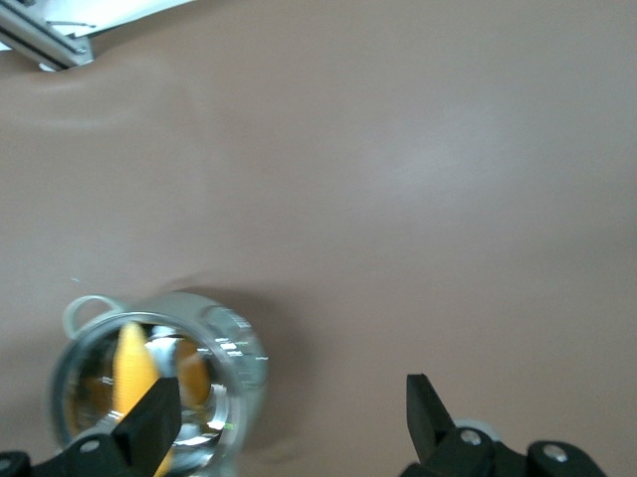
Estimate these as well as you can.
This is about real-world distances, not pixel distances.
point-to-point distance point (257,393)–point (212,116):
40.6 centimeters
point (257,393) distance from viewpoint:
53.9 centimeters
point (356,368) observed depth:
57.3 centimeters
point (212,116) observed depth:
56.9 centimeters
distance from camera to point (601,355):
55.6 centimeters
